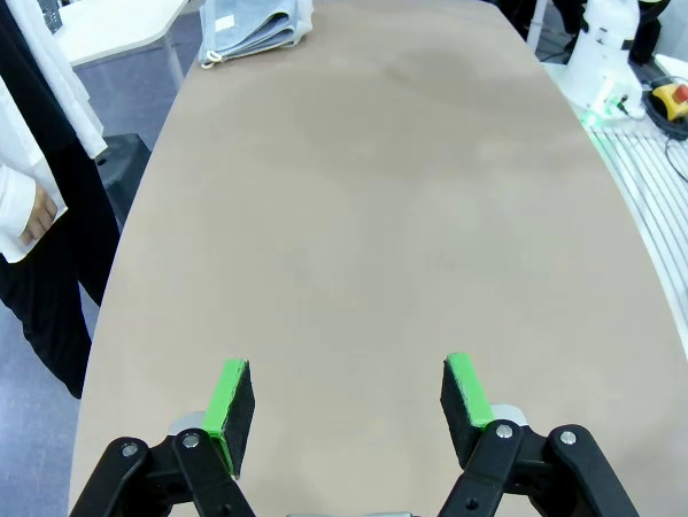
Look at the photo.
The towels seen at x=254, y=20 sits 63.2 cm from the camera.
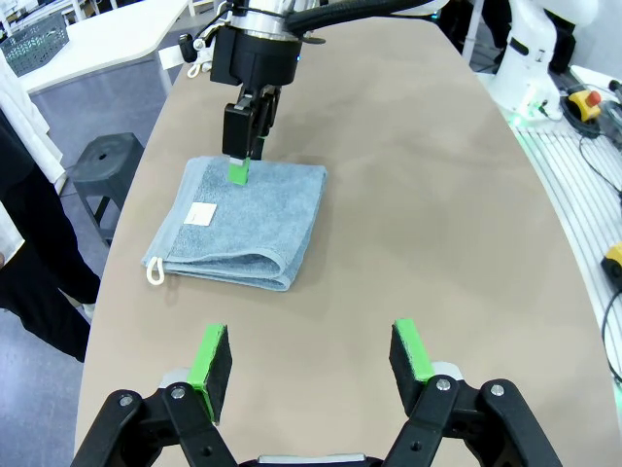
Point x=61, y=46 sits 88.3 cm from the camera.
